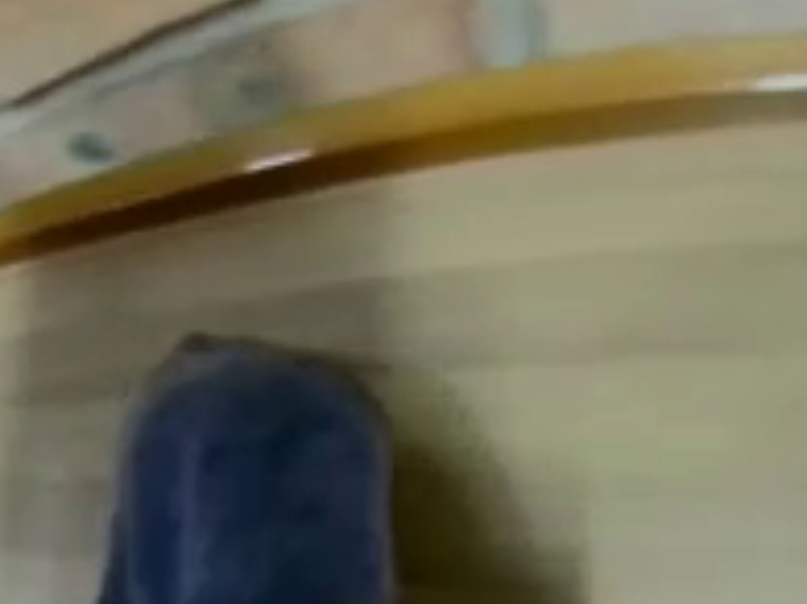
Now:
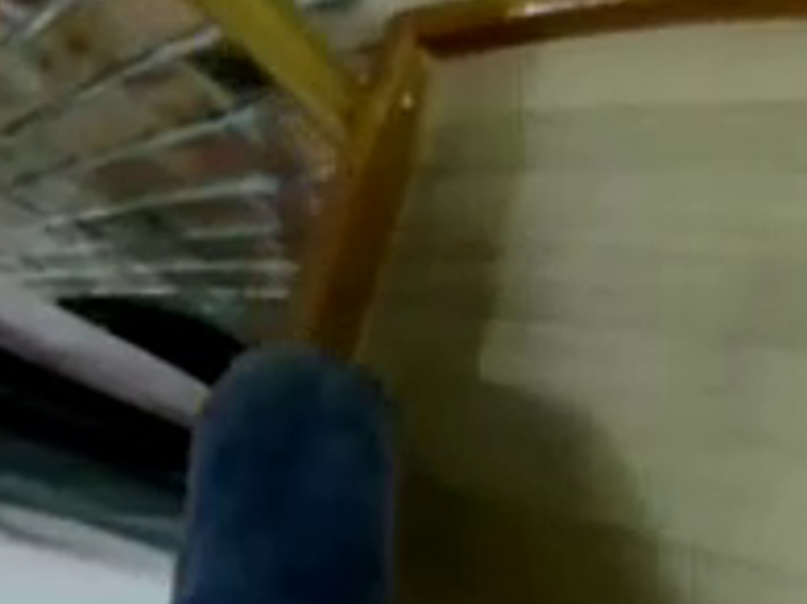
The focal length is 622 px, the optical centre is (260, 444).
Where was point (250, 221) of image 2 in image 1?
out of view
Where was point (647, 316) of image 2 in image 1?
out of view
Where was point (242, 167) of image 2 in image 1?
out of view
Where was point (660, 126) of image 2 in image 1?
out of view
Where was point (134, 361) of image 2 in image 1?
out of view
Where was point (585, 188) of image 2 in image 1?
out of view
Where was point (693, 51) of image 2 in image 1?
out of view
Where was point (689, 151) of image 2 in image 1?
out of view
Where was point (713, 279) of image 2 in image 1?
out of view
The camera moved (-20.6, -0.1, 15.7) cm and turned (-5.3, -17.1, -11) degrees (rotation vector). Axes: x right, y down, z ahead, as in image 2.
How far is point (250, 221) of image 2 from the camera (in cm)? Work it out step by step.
Same point in image 1: out of view, so can't triangulate
Estimated depth ≈ 51.1 cm
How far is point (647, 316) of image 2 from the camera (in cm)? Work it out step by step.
Same point in image 1: out of view, so can't triangulate
Estimated depth ≈ 11.7 cm
